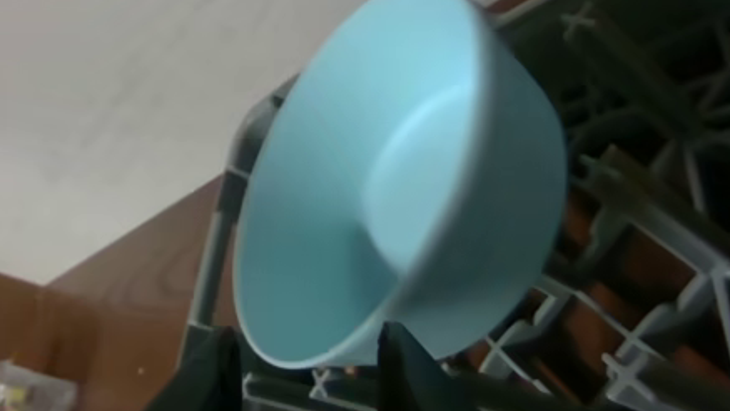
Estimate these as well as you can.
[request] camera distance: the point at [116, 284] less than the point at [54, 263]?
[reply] Yes
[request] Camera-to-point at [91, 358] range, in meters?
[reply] 0.709 m
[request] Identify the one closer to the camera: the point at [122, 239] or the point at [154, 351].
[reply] The point at [154, 351]
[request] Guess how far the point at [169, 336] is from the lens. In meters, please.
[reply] 0.540 m
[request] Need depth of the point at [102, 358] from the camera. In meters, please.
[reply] 0.667 m
